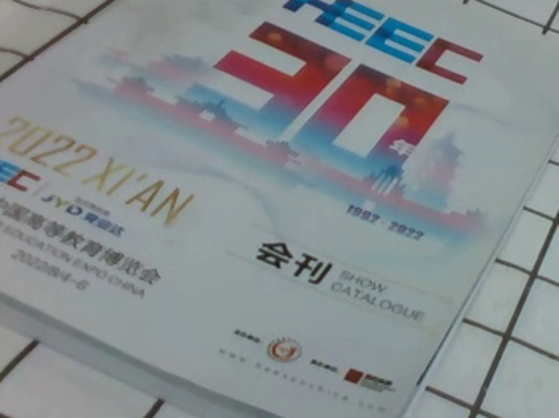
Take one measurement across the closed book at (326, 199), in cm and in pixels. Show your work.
Physical span ~ 20.7 cm
Edge pixels: (34, 62), (485, 274)
Span in pixels = sqrt((485 - 34)**2 + (274 - 62)**2) = 498 px
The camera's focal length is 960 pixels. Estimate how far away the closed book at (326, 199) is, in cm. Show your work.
Distance = focal length * physical span / span in pixels = 960 * 20.7 / 498 = 39.9 cm
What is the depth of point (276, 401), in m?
0.307
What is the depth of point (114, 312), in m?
0.322
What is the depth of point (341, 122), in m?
0.415
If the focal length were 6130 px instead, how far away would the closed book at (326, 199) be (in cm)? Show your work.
Distance = focal length * physical span / span in pixels = 6130 * 20.7 / 498 = 254.8 cm
